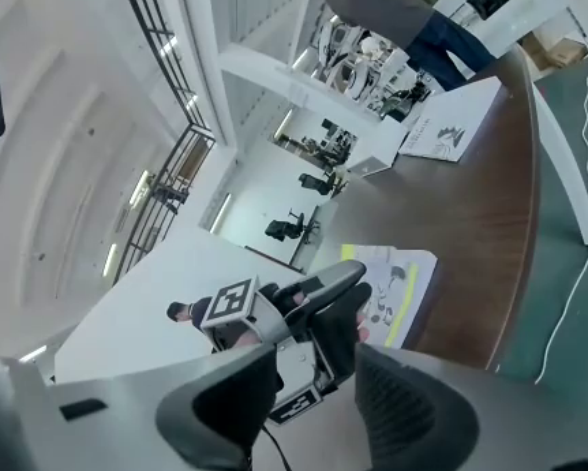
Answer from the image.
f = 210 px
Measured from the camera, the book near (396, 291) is 0.30 meters away.
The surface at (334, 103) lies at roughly 1.93 meters from the camera.
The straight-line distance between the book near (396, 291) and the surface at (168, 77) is 4.29 meters.
